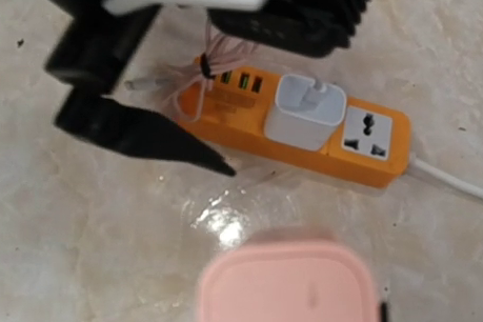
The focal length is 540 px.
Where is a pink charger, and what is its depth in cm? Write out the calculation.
Pixel: (293, 281)
Opposite edges: (200, 282), (373, 282)
Size in the image = 373 − 200 = 173 px
Actual size ≈ 2.5 cm
Depth = focal length × actual size ÷ size in the image = 540 × 2.5 ÷ 173 = 7.8 cm
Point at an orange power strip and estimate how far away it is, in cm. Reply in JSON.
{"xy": [239, 102], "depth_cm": 35.3}
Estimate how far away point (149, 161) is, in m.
0.35
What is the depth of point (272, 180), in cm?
36.4
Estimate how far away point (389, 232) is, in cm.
36.5
